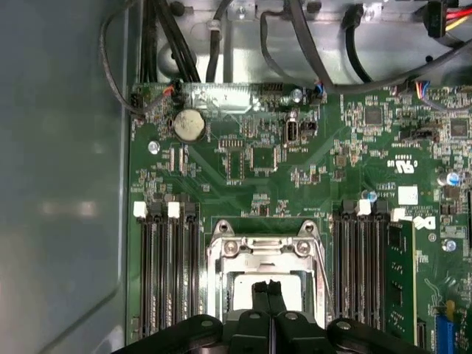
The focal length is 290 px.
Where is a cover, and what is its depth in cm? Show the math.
Position in the image: (265, 251)
Opposite edges: (206, 273), (325, 273)
Size in the image = 325 - 206 = 119 px
Real size ≈ 7.6 cm
Depth = focal length * real size / size in the image = 290 * 7.6 / 119 = 18.5 cm
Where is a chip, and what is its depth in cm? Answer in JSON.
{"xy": [242, 295], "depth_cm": 17.9}
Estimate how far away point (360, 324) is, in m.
0.103
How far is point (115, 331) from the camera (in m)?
0.176
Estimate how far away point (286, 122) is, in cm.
18.2
